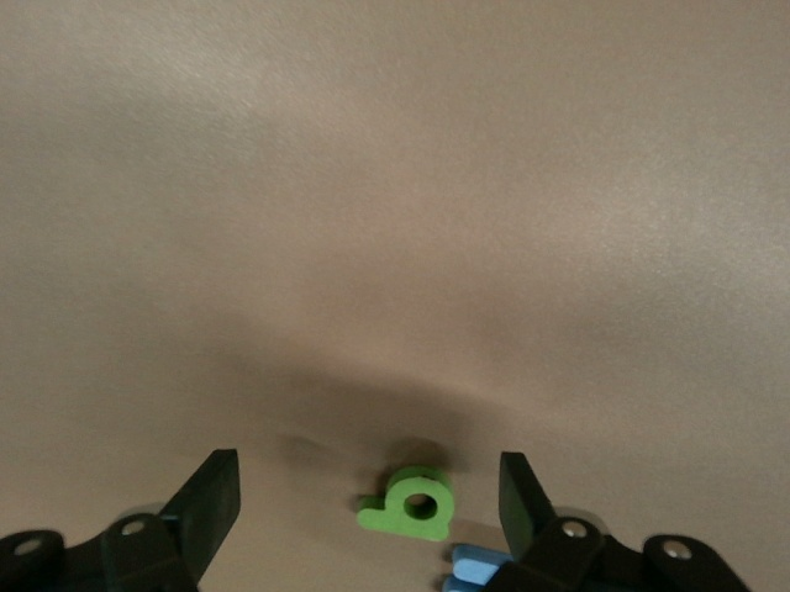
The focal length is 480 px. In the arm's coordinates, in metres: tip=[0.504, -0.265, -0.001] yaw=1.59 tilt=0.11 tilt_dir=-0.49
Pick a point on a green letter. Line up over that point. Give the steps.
Green letter: pixel (410, 505)
Spot straight below the gripper: (370, 472)
Gap right in the image ≈ 0.014 m
Gap up in the image ≈ -0.011 m
Image right, in the arm's axes = (cos(yaw), sin(yaw)) = (cos(1.59), sin(1.59)) = (-0.019, 1.000)
Image up, in the arm's axes = (-sin(yaw), cos(yaw)) = (-1.000, -0.019)
Move = gap right · image right + gap up · image up = 0.014 · (-0.019, 1.000) + (-0.011) · (-1.000, -0.019) = (0.011, 0.014) m
Goal = tip + move = (0.504, -0.265) + (0.011, 0.014) = (0.515, -0.251) m
Length of the move = √(0.011² + 0.014²) = 0.018 m
Lined up before the move (within 0.02 m)? 0.018 < 0.02, so yes
